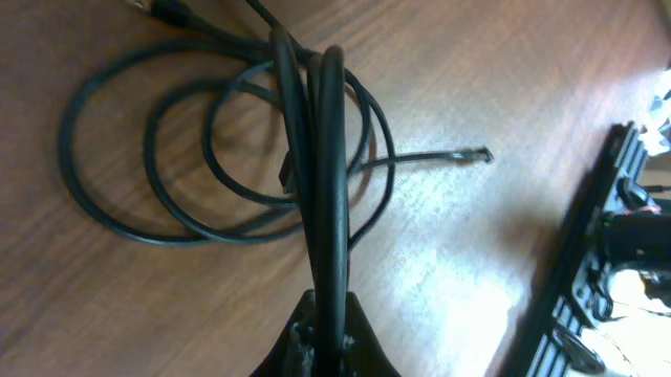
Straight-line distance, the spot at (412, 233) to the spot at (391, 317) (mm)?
Roughly 69 millimeters
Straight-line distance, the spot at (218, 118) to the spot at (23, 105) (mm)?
Roughly 94 millimeters
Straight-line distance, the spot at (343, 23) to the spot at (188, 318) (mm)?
Roughly 235 millimeters
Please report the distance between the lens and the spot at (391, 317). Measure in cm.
Roughly 26.4 centimeters
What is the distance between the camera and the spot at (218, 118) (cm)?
Roughly 21.3 centimeters
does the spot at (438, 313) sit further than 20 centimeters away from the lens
Yes
